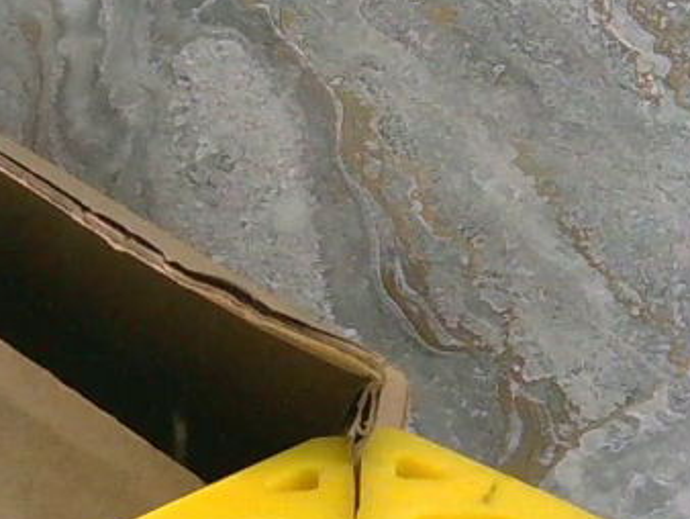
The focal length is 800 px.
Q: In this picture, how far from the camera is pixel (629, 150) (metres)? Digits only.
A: 0.217
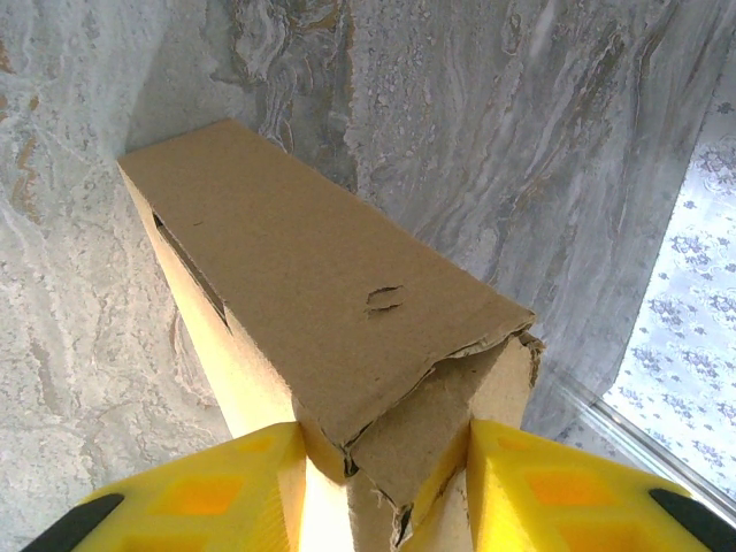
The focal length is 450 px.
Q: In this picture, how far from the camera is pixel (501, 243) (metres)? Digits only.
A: 0.365
